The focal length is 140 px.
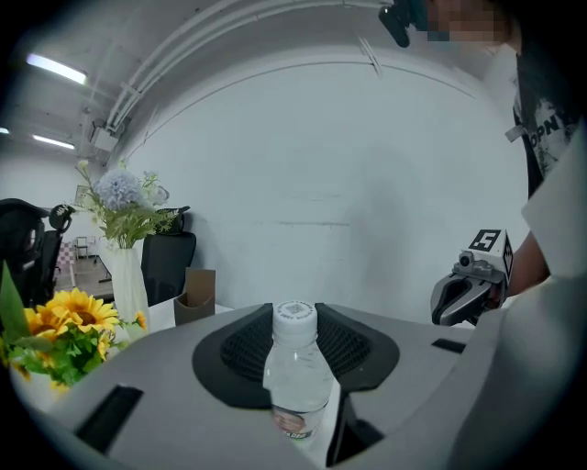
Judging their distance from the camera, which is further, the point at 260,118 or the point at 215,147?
the point at 215,147

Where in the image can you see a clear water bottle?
(298,377)

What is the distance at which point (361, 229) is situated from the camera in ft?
1.676

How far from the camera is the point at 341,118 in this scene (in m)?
0.525

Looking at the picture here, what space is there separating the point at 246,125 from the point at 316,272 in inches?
34.24

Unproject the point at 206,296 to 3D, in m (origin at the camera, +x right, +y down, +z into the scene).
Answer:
(-0.211, 0.149, 0.292)

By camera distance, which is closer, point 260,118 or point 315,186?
point 315,186

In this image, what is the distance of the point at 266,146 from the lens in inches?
24.09

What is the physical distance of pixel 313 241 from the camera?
0.556 m

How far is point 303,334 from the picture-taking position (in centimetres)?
9.0

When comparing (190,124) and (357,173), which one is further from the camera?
(190,124)

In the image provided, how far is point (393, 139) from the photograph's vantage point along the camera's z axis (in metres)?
0.473

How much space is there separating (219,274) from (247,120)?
88.9 centimetres

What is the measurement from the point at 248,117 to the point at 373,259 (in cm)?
99.7

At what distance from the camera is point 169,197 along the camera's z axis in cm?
81.4

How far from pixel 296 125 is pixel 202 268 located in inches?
36.40

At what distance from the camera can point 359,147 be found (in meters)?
0.509

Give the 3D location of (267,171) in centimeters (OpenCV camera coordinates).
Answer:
(-12.1, -30.5, 60.8)
